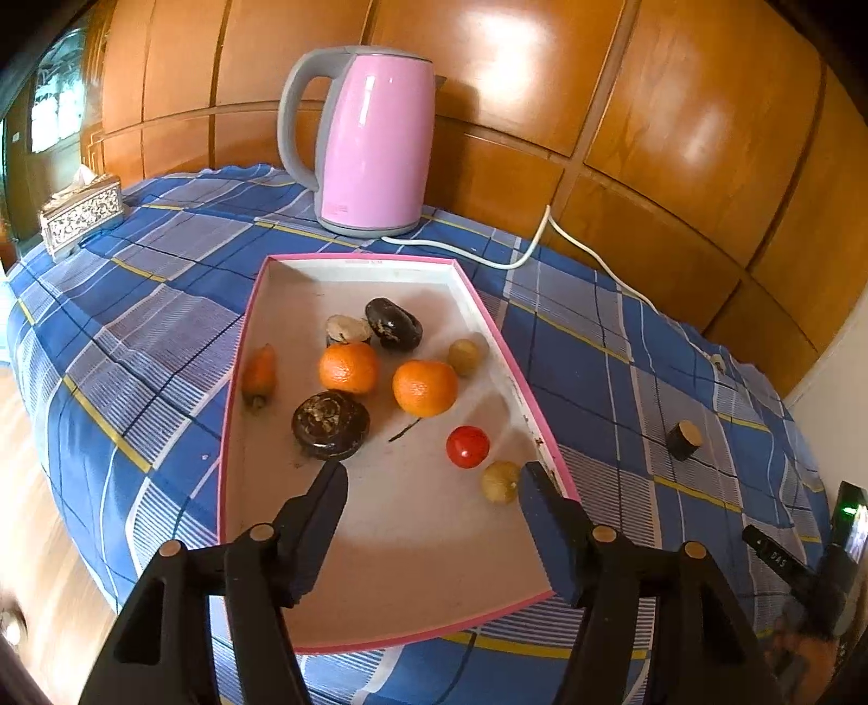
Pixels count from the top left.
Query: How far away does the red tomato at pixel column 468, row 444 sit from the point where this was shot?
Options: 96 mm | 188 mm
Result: 188 mm
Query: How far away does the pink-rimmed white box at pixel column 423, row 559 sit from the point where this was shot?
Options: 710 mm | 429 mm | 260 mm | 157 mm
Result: 157 mm
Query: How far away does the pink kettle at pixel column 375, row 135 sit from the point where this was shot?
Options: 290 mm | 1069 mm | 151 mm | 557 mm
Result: 290 mm
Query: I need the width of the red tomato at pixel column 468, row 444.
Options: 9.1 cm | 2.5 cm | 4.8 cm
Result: 2.5 cm
